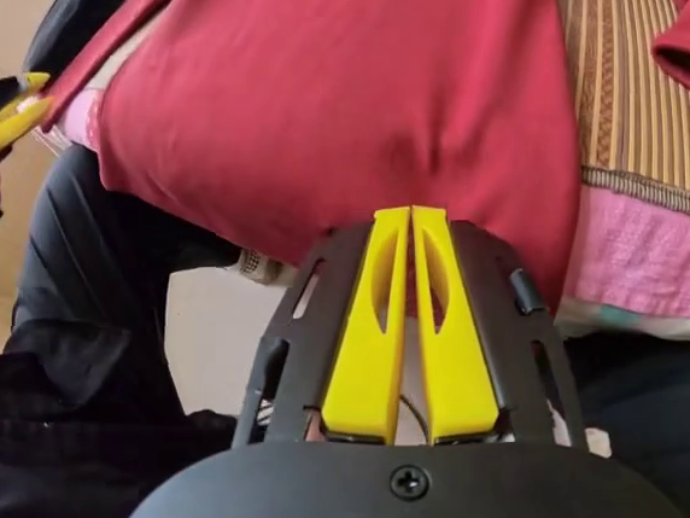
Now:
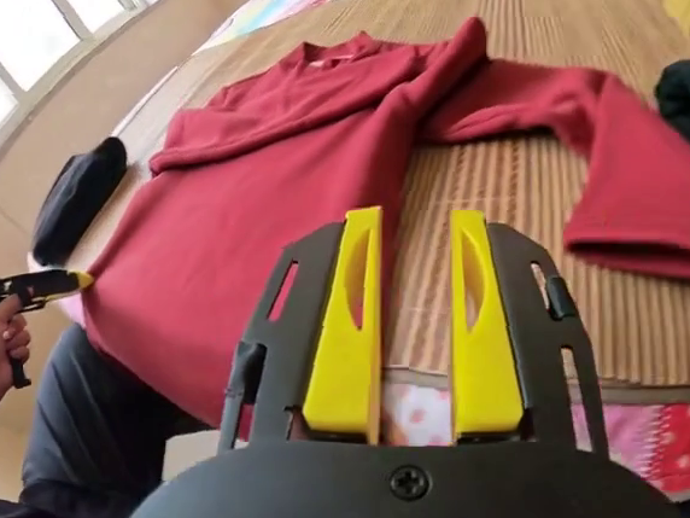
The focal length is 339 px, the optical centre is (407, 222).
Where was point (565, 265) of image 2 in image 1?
[661, 86]
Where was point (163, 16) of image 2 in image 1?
out of view
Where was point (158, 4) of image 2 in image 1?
out of view
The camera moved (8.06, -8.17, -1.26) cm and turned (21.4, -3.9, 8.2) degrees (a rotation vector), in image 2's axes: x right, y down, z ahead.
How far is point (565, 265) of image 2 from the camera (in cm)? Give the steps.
In image 1: (661, 86)
Lens distortion: too large to triangulate
Depth by eye ≈ 23.0 cm
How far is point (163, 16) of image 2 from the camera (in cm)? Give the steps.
In image 1: out of view, so can't triangulate
Depth by eye ≈ 137.2 cm
